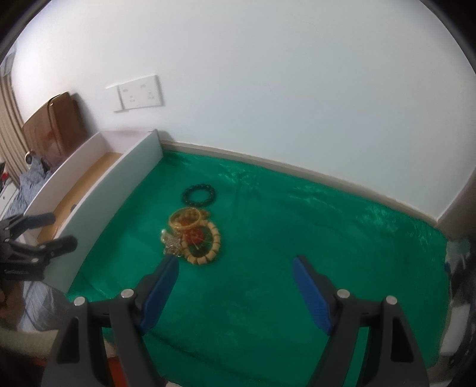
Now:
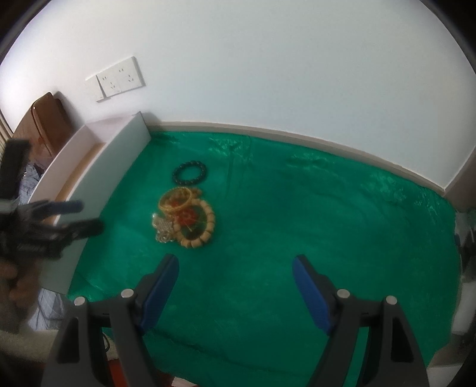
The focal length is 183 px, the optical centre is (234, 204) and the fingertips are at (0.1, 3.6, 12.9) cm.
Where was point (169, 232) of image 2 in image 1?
[177, 248]
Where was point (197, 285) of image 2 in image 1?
[200, 298]
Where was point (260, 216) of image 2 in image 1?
[262, 241]
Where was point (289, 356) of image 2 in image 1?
[281, 368]
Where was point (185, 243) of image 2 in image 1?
[191, 260]
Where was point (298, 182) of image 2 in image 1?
[298, 212]
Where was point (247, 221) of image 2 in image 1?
[249, 244]
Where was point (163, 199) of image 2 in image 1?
[173, 216]
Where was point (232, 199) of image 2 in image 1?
[237, 224]
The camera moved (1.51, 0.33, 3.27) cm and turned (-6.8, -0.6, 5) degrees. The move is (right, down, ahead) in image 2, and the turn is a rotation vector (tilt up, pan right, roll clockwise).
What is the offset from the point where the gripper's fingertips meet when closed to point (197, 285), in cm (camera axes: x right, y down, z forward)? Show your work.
Same point in image 1: (200, 298)
Lens distortion: large, but it has little effect on this depth
Corrected for the turn = (200, 298) rotated by (6.8, 0.6, -5) degrees = (211, 274)
Parallax in x = 211 - 197 = 14 px
Pixels from centre = 211 - 234 = -23 px
Depth = (focal length * move right - pixels from centre * move ahead) / parallax = (183 * 1.51 - (-23) * 3.27) / 14 = (276.33 - (-75.21)) / 14 = 351.54 / 14 = 25.1 cm
Right of the camera: about -5.6 cm
Down from the camera: about 12.1 cm
From the fingertips = (right, down, depth) - fingertips = (-5.6, 12.1, 25.1) - (0.1, 3.6, 12.9) = (-5.7, 8.5, 12.2) cm
Between the fingers? no
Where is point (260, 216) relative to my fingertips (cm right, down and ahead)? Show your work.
Same point in image 1: (262, 241)
Lens distortion: small
Corrected for the turn = (262, 241) rotated by (6.8, 0.6, -5) degrees = (266, 216)
Parallax in x = 266 - 260 = 6 px, too small to triangulate
Estimated depth: about 31.3 cm
Right of the camera = (x - centre x) * depth / focal length = (260 - 234) * 31.3 / 183 = 4.4 cm
Down from the camera = (y - centre y) * depth / focal length = (216 - 204) * 31.3 / 183 = 2.1 cm
From the fingertips = (right, down, depth) - fingertips = (4.4, 2.1, 31.3) - (0.1, 3.6, 12.9) = (4.3, -1.5, 18.4) cm
Between the fingers? no
